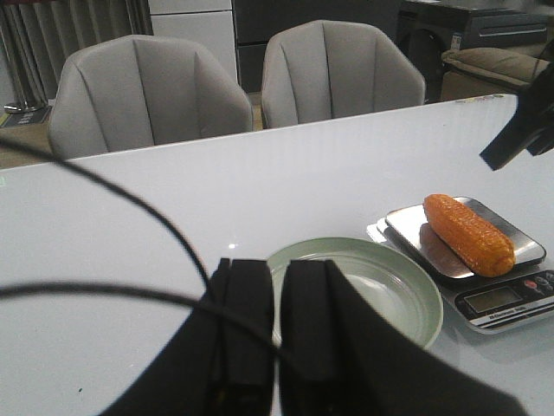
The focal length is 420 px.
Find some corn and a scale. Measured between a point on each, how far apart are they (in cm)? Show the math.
Corn: pixel (483, 247), depth ≈ 43.1 cm
Scale: pixel (493, 305), depth ≈ 42.6 cm
Gap in the image plane ≈ 5.7 cm
Depth gap = 43.1 - 42.6 = 0.5 cm
Straight-line distance = √(gap in the image plane² + depth gap²) = √(5.7² + 0.5²) = 5.7 cm
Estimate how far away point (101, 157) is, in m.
0.871
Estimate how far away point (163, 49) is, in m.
1.117
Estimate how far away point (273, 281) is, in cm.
48.2
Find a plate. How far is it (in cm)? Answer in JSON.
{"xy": [391, 282], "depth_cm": 48.2}
